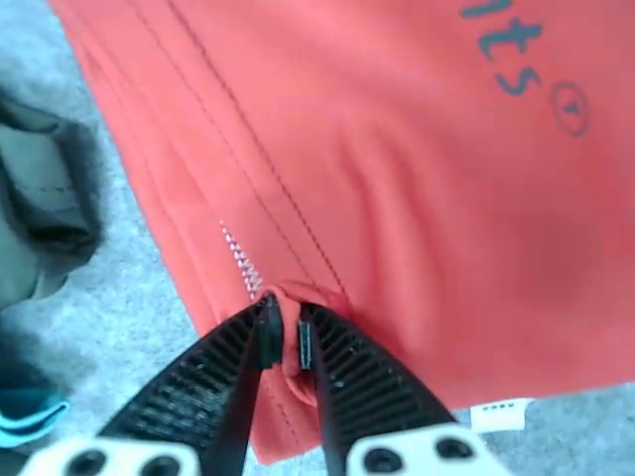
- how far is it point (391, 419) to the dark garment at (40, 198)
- approximately 87 millimeters
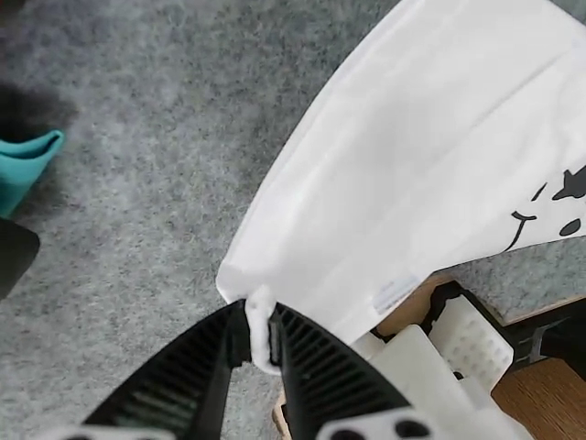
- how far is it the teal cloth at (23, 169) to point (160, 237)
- approximately 57 millimeters
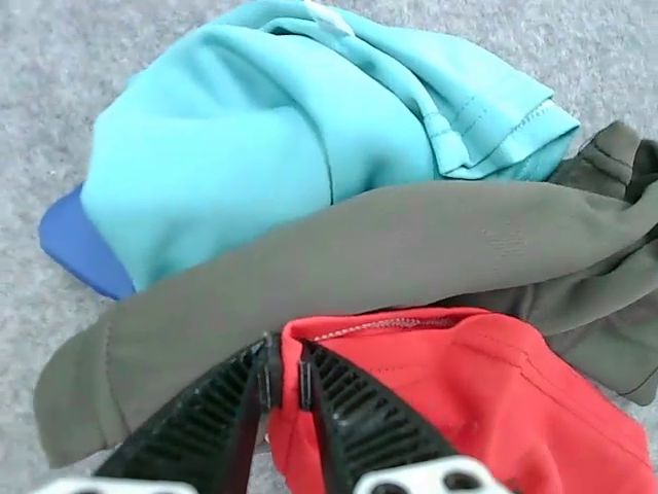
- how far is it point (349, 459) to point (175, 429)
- approximately 32 millimeters
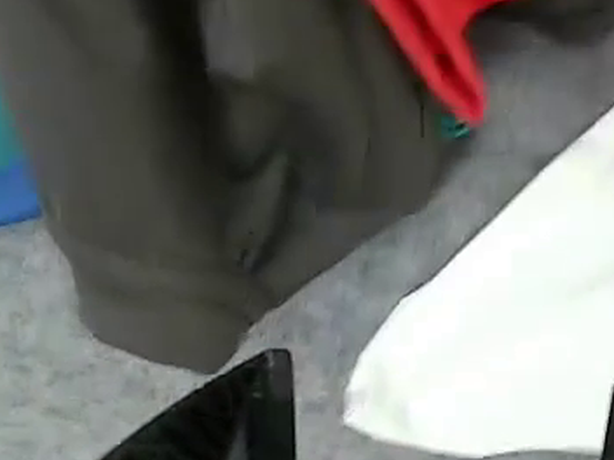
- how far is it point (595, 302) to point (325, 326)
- approximately 81 millimeters
